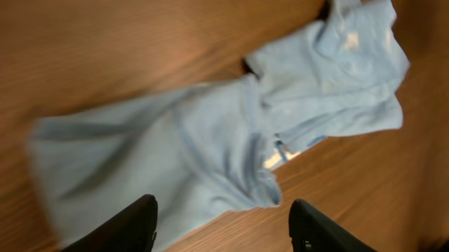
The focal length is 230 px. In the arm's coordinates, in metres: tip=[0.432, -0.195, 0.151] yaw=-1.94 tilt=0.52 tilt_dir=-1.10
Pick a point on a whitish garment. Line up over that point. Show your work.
Whitish garment: pixel (177, 145)
Spot straight below the gripper: (171, 146)
Gap right in the picture ≈ 0.006 m
Gap up in the picture ≈ 0.001 m
Picture right, in the arm's axes = (cos(yaw), sin(yaw)) = (cos(-1.94), sin(-1.94)) = (-0.361, -0.933)
Picture up, in the arm's axes = (-sin(yaw), cos(yaw)) = (0.933, -0.361)
Move = gap right × picture right + gap up × picture up = 0.006 × (-0.361, -0.933) + 0.001 × (0.933, -0.361) = (-0.001, -0.006) m
Target = tip + move = (0.432, -0.195) + (-0.001, -0.006) = (0.431, -0.201) m
Length of the move = √((-0.001)² + (-0.006)²) = 0.006 m
Lined up before the move (within 0.02 m)? 0.006 < 0.02, so yes
